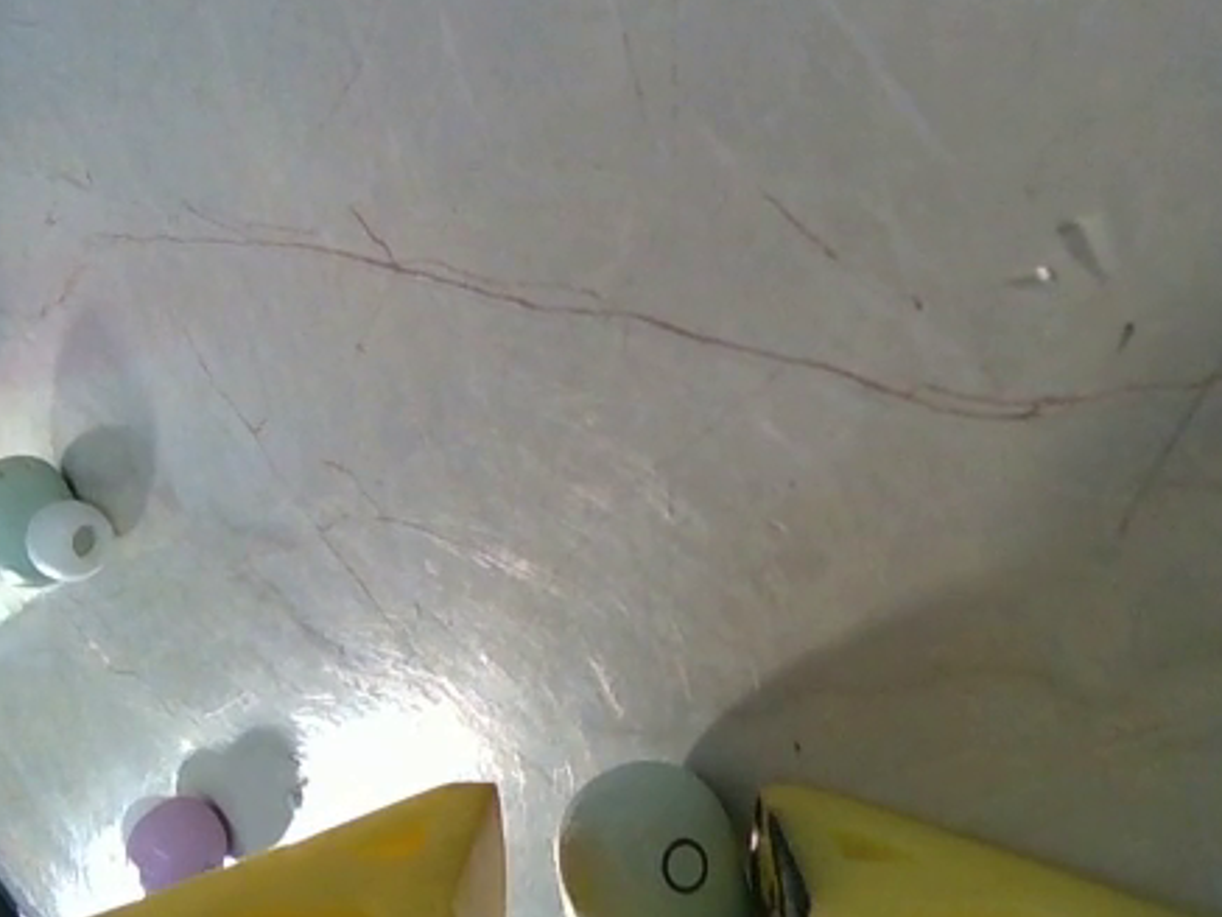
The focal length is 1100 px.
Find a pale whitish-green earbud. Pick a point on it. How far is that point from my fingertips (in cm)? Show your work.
Where the fingertips would meet: at (630, 843), depth ≈ 9.3 cm
Pale whitish-green earbud: at (666, 893), depth ≈ 8.7 cm
Ahead = object depth - fingertip depth = 8.7 - 9.3 = -0.6 cm
Right of the fingertips ≈ 0.3 cm
Down from the fingertips ≈ 0.2 cm
Total distance = sqrt(ahead^2 + right^2 + down^2) = sqrt((-0.6)^2 + 0.3^2 + 0.2^2) = 0.7 cm
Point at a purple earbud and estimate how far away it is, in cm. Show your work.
Location: (174, 837)
Edge pixels: (130, 857), (226, 818)
Apparent size = sqrt((226 - 130)^2 + (857 - 818)^2) = 104 px
Real size ≈ 1.7 cm
Distance = focal length * real size / apparent size = 1100 * 1.7 / 104 = 18.0 cm
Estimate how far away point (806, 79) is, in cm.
6.8
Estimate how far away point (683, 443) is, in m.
0.09
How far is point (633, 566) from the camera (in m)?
0.09
